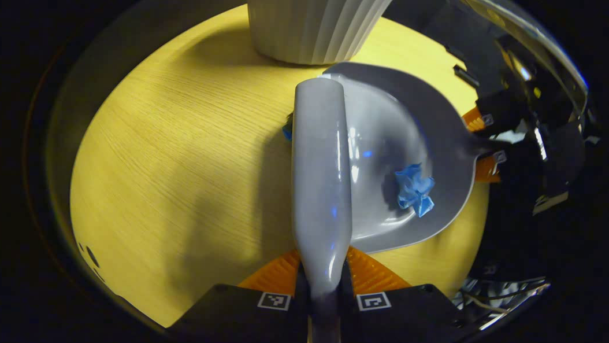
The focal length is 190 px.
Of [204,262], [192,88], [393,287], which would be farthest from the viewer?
[192,88]

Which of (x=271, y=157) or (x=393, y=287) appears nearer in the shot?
(x=393, y=287)

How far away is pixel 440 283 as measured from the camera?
159mm

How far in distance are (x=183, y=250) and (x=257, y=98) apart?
0.717ft

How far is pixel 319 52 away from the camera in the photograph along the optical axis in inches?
7.27

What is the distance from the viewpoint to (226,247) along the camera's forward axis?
6.19 inches

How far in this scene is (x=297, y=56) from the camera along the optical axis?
0.649 feet

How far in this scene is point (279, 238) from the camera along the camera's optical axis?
16.5 cm

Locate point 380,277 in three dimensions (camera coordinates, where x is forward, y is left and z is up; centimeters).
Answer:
(8.3, -4.1, -7.0)

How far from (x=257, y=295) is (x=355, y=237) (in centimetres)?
12.4

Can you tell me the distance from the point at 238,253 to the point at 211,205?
0.196 feet

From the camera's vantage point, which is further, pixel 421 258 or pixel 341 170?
pixel 421 258

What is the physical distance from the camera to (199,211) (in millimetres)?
165

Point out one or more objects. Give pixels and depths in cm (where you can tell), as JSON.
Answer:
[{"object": "small grey broom", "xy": [321, 178], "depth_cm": 10.5}, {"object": "grey dustpan", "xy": [418, 126]}, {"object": "yellow wooden desktop", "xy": [186, 173], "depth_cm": 17.5}, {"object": "crumpled blue scrap", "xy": [416, 189]}, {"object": "white ribbed garbage bin", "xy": [325, 5]}]

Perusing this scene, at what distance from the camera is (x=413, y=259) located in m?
0.17

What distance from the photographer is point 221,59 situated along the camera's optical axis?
230 mm

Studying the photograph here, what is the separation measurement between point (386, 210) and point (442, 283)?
0.17 metres

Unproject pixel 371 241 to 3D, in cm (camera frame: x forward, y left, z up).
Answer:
(16.0, -6.4, -7.8)
